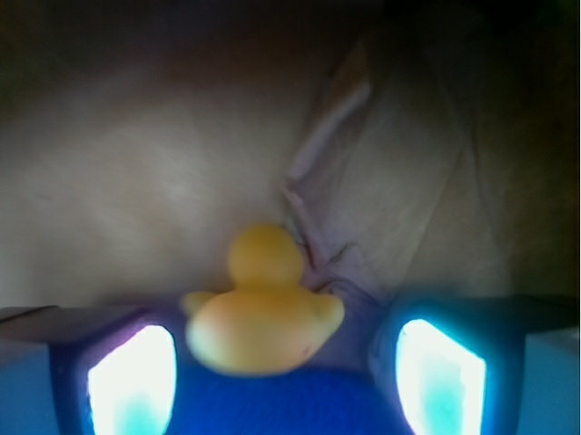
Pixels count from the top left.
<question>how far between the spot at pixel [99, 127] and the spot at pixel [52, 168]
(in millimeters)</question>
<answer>19 millimeters</answer>
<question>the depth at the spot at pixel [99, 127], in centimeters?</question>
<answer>8.6 centimeters</answer>
